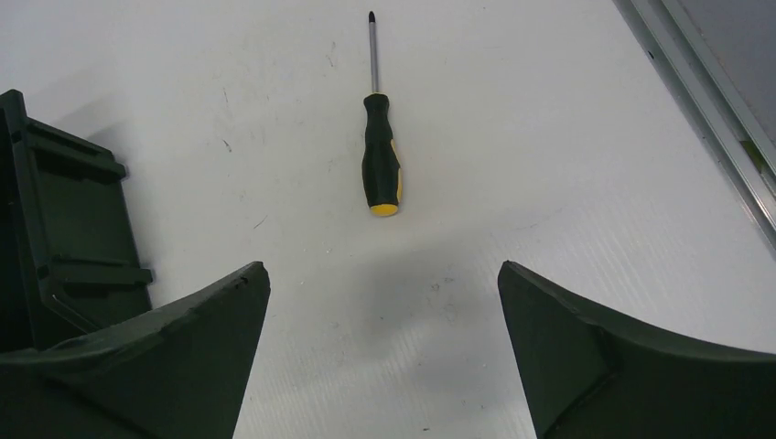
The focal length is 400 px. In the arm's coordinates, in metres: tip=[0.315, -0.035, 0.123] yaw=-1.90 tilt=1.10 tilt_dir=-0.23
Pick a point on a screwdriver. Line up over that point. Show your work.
Screwdriver: pixel (381, 160)
Where the gripper would land: (419, 285)
Offset right in the picture ≈ -0.019 m
Offset up in the picture ≈ 0.078 m
Picture right, in the arm's axes = (cos(yaw), sin(yaw)) = (cos(-1.90), sin(-1.90)) = (-0.323, -0.946)
Picture up, in the arm's axes = (-sin(yaw), cos(yaw)) = (0.946, -0.323)
Move = offset right * picture right + offset up * picture up = -0.019 * (-0.323, -0.946) + 0.078 * (0.946, -0.323) = (0.080, -0.007) m
Target = tip + move = (0.315, -0.035) + (0.080, -0.007) = (0.395, -0.042) m
Distance to move = sqrt(0.080^2 + (-0.007)^2) = 0.080 m
Lined up to begin with (within 0.02 m)? 0.080 >= 0.02, so no
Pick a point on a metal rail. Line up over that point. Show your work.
Metal rail: pixel (705, 91)
Where the gripper would land: (419, 285)
Offset right in the picture ≈ 0.183 m
Offset up in the picture ≈ 0.117 m
Picture right, in the arm's axes = (cos(yaw), sin(yaw)) = (cos(-1.90), sin(-1.90)) = (-0.323, -0.946)
Picture up, in the arm's axes = (-sin(yaw), cos(yaw)) = (0.946, -0.323)
Move = offset right * picture right + offset up * picture up = 0.183 * (-0.323, -0.946) + 0.117 * (0.946, -0.323) = (0.052, -0.211) m
Target = tip + move = (0.315, -0.035) + (0.052, -0.211) = (0.367, -0.246) m
Distance to move = sqrt(0.052^2 + (-0.211)^2) = 0.217 m
Lined up to begin with (within 0.02 m)? 0.217 >= 0.02, so no
